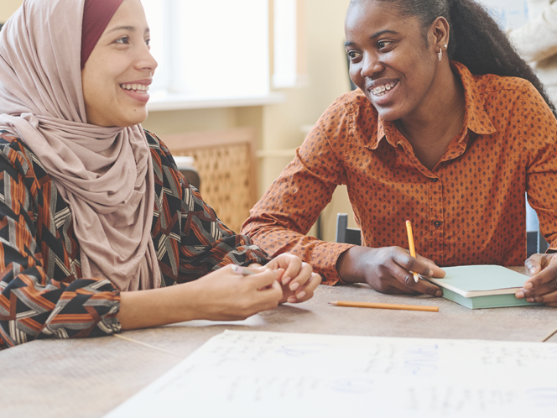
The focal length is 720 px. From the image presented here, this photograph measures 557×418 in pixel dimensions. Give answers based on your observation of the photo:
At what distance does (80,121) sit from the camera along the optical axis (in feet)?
4.28

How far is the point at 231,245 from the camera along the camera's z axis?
143 centimetres

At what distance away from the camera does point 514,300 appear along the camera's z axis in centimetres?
116

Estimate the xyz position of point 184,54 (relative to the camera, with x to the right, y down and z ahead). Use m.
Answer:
(-0.49, -0.82, 3.78)

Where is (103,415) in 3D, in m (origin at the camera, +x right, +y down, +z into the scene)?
(-0.18, 0.21, 0.75)

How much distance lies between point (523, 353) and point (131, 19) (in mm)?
871

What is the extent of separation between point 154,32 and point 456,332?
117 inches

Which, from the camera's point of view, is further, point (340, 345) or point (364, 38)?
point (364, 38)

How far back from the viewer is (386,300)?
121 centimetres

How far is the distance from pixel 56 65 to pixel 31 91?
7cm

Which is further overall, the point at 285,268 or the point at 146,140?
the point at 146,140

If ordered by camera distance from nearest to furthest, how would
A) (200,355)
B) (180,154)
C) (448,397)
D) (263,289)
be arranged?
(448,397) < (200,355) < (263,289) < (180,154)

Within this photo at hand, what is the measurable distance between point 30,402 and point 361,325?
47 centimetres

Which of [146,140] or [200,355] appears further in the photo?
[146,140]

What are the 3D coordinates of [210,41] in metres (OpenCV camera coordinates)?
(-0.36, -0.90, 3.83)

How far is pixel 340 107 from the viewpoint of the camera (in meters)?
1.64

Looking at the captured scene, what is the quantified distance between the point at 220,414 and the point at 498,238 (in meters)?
1.00

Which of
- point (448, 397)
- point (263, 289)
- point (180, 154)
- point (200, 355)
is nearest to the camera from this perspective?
point (448, 397)

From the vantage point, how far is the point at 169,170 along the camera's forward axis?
1.46 meters

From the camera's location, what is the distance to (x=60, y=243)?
3.89 ft

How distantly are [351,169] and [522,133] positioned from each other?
14.6 inches

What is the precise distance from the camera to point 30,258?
105 cm

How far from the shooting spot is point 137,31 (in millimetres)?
1301
